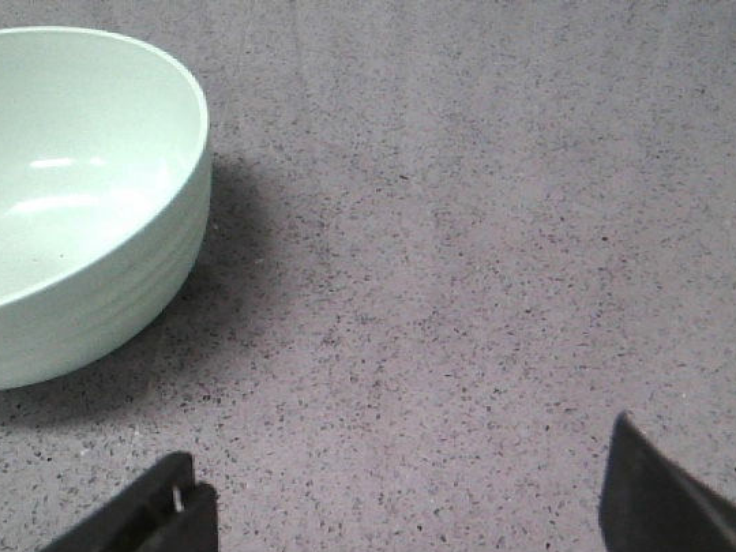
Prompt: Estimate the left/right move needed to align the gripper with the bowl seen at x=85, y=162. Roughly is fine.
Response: Left 18 cm.

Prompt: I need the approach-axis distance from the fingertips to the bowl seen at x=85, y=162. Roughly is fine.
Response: 28 cm.

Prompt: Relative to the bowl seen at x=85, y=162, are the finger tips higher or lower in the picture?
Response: Lower.

